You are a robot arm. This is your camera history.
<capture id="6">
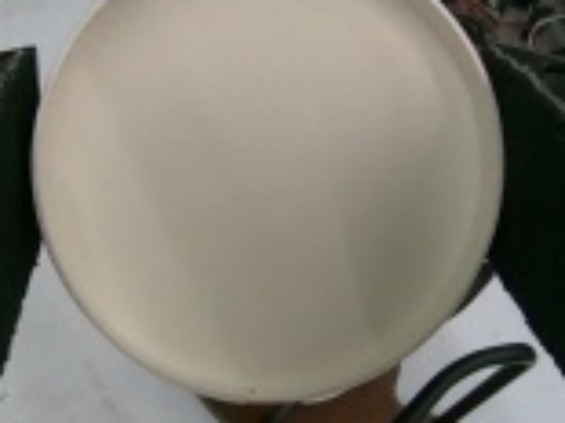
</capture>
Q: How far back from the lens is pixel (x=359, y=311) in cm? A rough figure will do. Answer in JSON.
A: {"estimate_cm": 10}
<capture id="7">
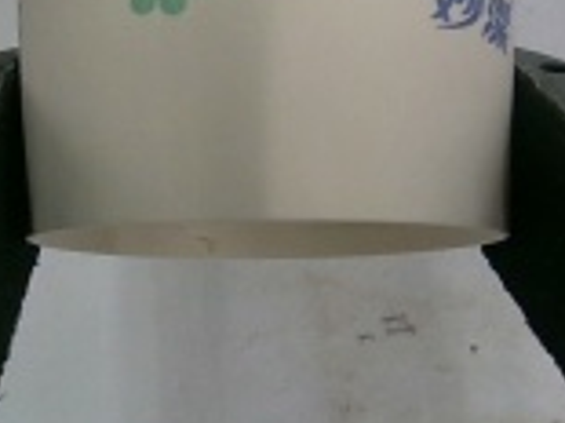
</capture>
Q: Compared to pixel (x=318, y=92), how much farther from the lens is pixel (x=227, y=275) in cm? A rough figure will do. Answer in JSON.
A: {"estimate_cm": 15}
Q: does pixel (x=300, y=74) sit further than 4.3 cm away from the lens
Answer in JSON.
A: {"estimate": true}
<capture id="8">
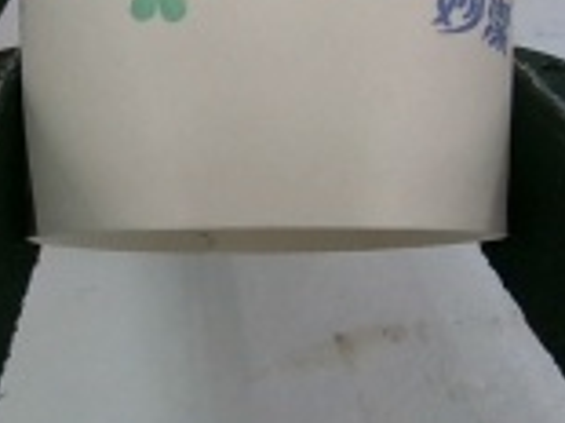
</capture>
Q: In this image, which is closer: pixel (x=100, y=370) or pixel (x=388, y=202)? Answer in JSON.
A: {"estimate": "pixel (x=388, y=202)"}
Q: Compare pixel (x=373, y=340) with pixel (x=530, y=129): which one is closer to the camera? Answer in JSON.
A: {"estimate": "pixel (x=530, y=129)"}
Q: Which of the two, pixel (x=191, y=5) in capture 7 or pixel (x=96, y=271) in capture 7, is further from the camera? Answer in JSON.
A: {"estimate": "pixel (x=96, y=271) in capture 7"}
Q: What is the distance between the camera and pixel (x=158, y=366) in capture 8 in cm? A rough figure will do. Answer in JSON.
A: {"estimate_cm": 25}
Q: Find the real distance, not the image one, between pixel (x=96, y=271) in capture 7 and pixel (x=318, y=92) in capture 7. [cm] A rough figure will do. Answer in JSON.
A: {"estimate_cm": 15}
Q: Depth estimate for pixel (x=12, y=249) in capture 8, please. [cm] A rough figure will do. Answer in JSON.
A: {"estimate_cm": 9}
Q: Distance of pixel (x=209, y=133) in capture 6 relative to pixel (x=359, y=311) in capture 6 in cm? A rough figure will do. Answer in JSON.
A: {"estimate_cm": 3}
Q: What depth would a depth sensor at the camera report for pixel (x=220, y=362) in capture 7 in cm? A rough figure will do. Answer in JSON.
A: {"estimate_cm": 21}
